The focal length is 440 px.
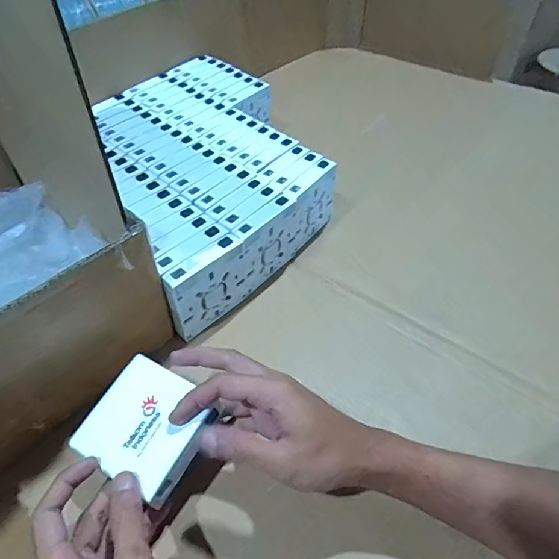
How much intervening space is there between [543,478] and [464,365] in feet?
0.483

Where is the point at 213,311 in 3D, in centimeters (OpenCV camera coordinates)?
(-7.0, 3.4, 46.6)

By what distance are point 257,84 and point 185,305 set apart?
1.301 ft

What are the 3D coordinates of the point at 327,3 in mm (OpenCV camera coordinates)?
(99, -563, 902)

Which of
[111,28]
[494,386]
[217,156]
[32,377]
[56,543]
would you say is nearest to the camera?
[56,543]

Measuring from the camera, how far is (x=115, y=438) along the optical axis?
33.5 cm

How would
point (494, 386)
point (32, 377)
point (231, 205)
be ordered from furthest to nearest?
point (231, 205)
point (494, 386)
point (32, 377)

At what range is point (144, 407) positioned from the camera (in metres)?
0.345

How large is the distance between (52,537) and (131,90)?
0.574 metres

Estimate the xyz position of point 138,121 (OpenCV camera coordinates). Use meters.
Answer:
(-0.186, -0.208, 0.584)

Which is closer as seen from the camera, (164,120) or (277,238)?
(277,238)

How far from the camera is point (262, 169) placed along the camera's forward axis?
52.0 centimetres

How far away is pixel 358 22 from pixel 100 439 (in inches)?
38.25

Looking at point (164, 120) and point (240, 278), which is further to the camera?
point (164, 120)

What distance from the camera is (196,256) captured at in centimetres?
42.4

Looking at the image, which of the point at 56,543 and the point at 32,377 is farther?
the point at 32,377

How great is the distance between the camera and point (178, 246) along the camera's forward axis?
433 mm

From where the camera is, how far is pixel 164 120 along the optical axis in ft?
1.934

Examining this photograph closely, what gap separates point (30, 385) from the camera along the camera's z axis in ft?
1.064

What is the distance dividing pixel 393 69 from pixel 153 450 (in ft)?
2.726

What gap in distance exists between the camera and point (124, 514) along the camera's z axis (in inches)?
11.17

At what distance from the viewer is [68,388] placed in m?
0.360

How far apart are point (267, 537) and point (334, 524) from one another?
5.3cm
